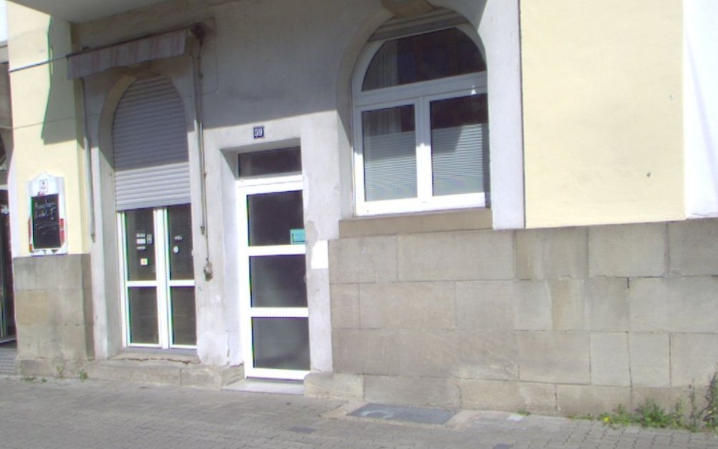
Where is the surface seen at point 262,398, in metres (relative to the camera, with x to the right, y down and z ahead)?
(-0.97, 1.66, 6.89)

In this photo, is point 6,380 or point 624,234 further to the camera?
point 6,380

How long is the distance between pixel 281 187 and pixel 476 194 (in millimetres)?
2140

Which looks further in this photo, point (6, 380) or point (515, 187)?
point (6, 380)

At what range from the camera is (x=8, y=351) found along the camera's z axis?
9.24m

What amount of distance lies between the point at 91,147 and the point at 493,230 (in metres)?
4.96

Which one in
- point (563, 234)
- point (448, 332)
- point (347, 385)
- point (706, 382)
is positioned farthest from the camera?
point (347, 385)

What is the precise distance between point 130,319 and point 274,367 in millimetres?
2046

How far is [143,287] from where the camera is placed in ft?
27.7

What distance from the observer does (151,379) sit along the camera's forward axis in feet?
25.5

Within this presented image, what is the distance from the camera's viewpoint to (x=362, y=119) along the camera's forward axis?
7.22m

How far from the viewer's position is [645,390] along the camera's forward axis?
5.53 m

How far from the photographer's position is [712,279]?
5379mm

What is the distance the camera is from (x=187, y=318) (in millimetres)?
8130

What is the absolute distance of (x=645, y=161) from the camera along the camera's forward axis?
18.6 ft

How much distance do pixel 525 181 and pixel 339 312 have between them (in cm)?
206

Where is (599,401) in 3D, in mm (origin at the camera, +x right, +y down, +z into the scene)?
(1916, 1364, 5678)

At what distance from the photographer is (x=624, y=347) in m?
5.63

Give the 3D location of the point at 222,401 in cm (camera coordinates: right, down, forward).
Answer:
(-135, 167, 678)

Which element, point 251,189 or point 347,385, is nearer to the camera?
point 347,385

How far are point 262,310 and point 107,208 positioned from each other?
2.25m

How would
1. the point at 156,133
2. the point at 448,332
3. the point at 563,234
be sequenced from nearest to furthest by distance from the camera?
the point at 563,234, the point at 448,332, the point at 156,133

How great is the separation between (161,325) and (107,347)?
73 centimetres
